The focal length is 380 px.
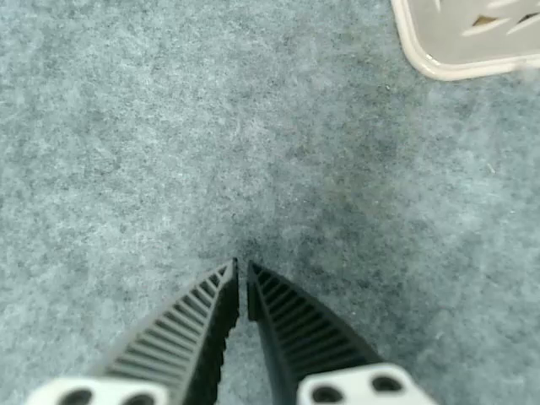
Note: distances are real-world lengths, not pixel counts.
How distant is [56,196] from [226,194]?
2.75 inches

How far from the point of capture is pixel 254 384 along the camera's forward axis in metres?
0.156

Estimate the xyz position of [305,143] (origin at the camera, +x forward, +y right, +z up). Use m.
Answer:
(0.167, 0.019, 0.024)

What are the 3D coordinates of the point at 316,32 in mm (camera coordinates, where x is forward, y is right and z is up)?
(172, 25, 74)

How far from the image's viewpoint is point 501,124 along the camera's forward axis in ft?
0.560

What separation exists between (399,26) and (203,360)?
0.160 metres

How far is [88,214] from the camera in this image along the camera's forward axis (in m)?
0.160

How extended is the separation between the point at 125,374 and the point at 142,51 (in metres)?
0.134

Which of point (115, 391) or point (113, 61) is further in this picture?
point (113, 61)

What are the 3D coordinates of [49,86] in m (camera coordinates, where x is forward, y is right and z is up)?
(0.165, -0.090, 0.048)

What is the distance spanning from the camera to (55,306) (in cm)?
15.6

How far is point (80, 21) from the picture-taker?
0.168 metres

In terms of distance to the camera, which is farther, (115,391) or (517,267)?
(517,267)

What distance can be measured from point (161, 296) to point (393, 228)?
0.333 feet

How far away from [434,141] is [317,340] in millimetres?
116

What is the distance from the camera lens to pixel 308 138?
0.549 ft

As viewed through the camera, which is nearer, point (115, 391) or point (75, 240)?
point (115, 391)

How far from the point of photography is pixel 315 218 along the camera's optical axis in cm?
16.4

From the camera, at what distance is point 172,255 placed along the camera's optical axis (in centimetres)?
16.0

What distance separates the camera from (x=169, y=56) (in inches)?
6.63

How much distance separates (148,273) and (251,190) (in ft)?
0.181
